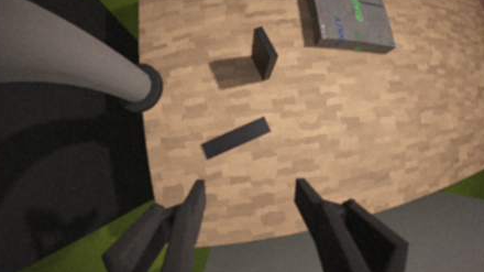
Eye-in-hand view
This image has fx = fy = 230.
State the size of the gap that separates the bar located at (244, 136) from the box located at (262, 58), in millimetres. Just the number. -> 61
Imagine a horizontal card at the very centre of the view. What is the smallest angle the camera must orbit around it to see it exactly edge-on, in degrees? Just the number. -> 86
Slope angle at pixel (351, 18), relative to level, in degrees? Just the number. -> 0
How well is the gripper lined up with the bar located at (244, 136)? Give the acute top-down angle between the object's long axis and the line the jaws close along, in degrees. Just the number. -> 23
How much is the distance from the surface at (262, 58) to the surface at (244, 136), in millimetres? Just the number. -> 130
